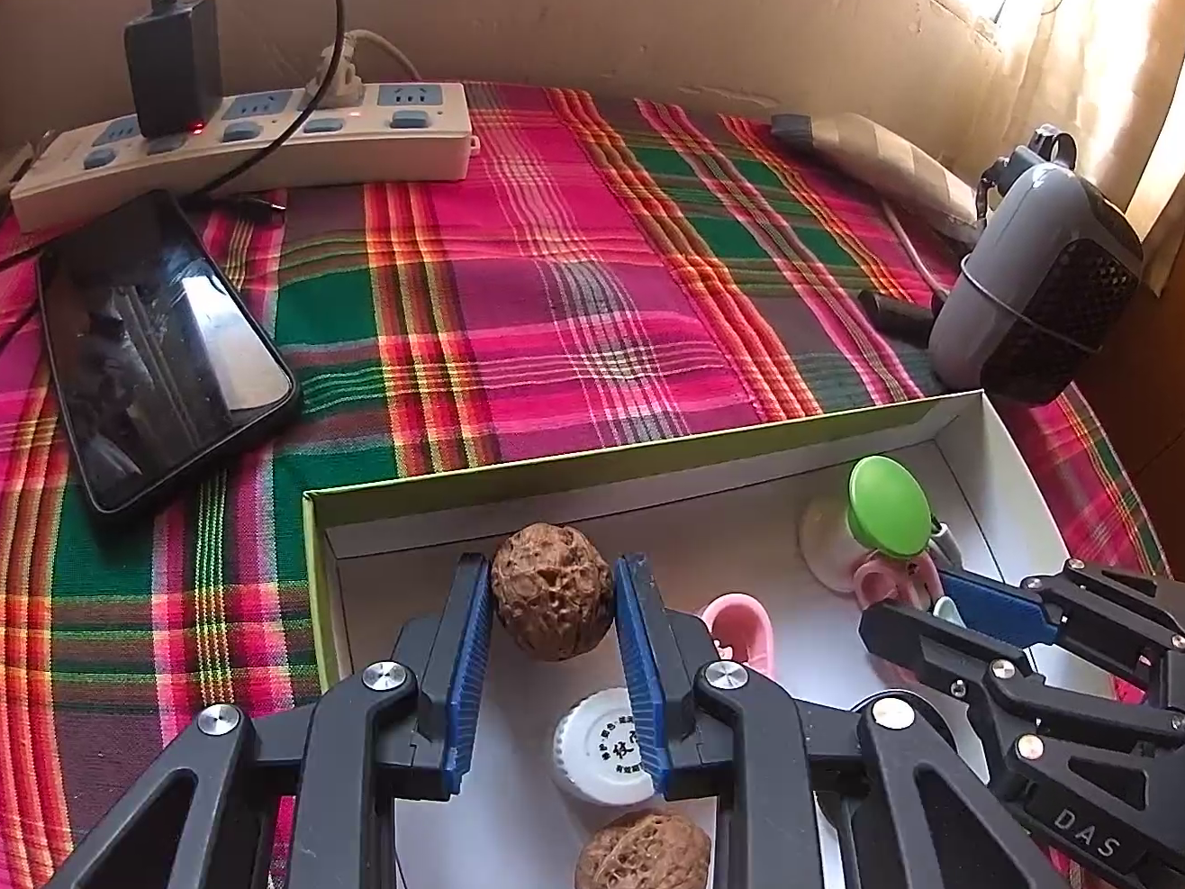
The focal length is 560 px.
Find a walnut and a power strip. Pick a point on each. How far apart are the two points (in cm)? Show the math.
Walnut: pixel (550, 603), depth ≈ 10.7 cm
Power strip: pixel (349, 159), depth ≈ 22.1 cm
Gap in the image plane ≈ 18.3 cm
Depth gap = 22.1 - 10.7 = 11.4 cm
Straight-line distance = sqrt(gap in the image plane^2 + depth gap^2) = sqrt(18.3^2 + 11.4^2) = 21.6 cm
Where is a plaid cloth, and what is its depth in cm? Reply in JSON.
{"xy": [553, 286], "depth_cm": 20.6}
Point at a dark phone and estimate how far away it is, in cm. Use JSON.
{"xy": [161, 349], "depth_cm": 14.7}
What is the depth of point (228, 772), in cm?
5.3
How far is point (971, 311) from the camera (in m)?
0.199
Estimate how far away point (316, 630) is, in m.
0.090
